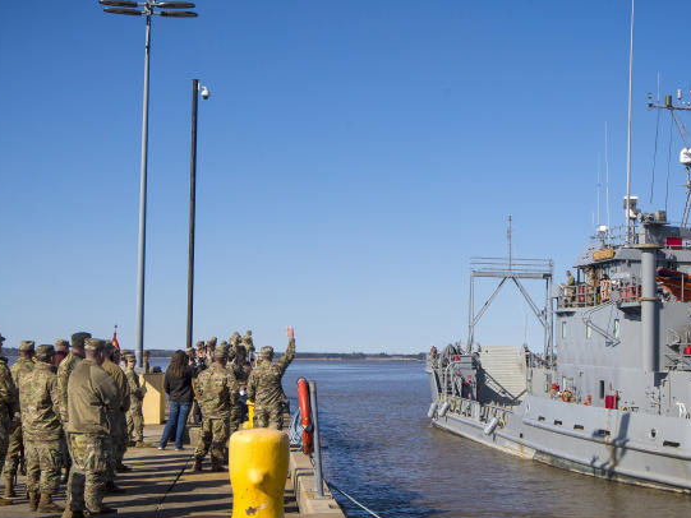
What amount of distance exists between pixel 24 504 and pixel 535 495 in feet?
40.8

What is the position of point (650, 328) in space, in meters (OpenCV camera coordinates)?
(6.80, 1.56, 19.88)

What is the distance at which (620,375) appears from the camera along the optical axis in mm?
21775

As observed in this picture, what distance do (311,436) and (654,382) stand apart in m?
13.6

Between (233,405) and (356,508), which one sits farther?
(356,508)

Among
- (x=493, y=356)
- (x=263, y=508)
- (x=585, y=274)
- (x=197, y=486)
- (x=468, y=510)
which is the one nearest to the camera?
(x=263, y=508)

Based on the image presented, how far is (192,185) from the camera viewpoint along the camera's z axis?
23.0 metres

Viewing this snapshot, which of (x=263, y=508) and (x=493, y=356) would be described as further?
(x=493, y=356)

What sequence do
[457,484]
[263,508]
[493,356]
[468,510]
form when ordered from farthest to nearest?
[493,356] → [457,484] → [468,510] → [263,508]

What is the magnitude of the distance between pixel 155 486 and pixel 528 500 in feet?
34.6

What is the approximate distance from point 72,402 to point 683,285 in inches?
657

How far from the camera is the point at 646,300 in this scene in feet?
65.2

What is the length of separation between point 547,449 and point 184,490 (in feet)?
52.1

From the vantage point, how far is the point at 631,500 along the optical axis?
18.2 metres

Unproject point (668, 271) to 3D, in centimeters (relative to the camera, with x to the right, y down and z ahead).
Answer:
(784, 30, 2164)

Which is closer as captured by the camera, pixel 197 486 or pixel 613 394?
pixel 197 486

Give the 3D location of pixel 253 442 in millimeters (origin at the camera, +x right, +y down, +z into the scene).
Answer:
(-604, 1213, 6022)

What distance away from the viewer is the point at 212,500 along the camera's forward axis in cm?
897

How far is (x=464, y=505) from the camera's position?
1792 cm

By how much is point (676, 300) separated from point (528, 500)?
6368 millimetres

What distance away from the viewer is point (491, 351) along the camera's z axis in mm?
38809

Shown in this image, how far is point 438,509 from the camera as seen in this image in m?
17.5

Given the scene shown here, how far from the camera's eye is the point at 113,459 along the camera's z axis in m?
8.97
